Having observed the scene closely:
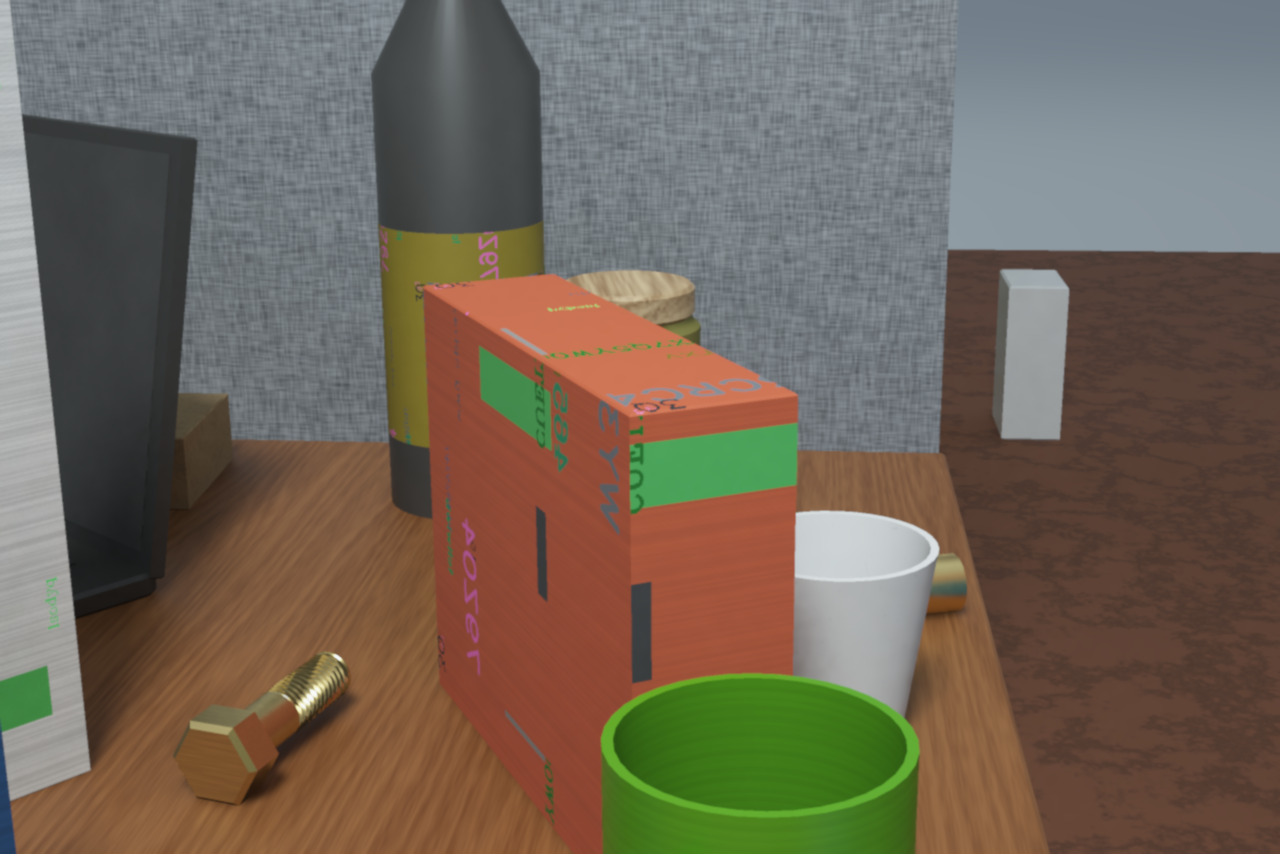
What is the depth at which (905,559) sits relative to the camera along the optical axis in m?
0.687

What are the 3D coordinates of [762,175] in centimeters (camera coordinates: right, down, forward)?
(8.2, -16.9, 117.0)

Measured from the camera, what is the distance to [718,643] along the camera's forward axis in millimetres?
538

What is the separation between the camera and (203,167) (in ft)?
3.946

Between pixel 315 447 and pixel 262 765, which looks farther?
pixel 315 447

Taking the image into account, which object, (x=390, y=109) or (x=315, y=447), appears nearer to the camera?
(x=390, y=109)

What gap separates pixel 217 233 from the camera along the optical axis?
1215 mm

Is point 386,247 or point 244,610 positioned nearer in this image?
point 244,610

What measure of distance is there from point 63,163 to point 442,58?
0.641ft

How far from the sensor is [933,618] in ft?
2.621

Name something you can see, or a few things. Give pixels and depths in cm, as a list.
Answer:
- box (596,523): 54.0 cm

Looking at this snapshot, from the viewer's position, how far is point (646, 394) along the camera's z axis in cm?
52.6

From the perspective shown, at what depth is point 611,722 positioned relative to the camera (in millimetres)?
452

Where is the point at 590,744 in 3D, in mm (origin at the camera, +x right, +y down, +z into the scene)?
(-16, 104, 569)

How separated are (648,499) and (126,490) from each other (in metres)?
0.409

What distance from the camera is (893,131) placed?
1154mm

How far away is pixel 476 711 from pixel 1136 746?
1.548 m

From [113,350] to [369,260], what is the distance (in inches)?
15.08
